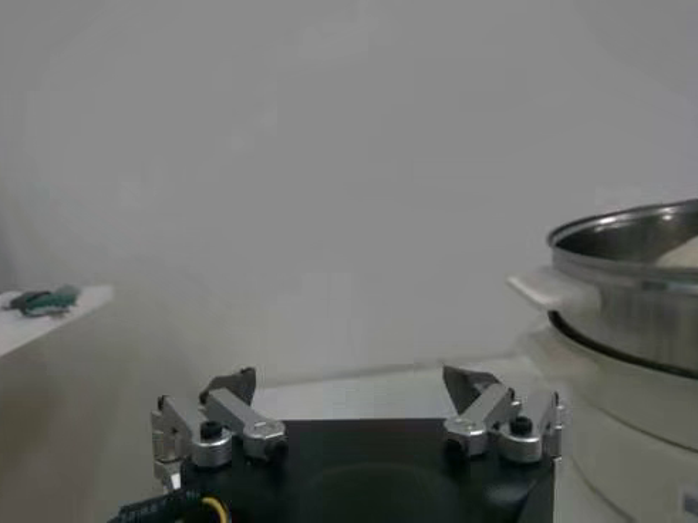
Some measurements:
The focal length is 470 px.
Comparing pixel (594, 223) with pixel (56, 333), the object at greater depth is pixel (56, 333).
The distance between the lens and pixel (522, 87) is sixty-four centimetres.
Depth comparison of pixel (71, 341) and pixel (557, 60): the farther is pixel (71, 341).
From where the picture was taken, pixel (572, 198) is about sixty-seven centimetres away.
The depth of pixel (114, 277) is seventy-one centimetres.
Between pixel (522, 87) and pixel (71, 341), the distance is seventy-eight centimetres.
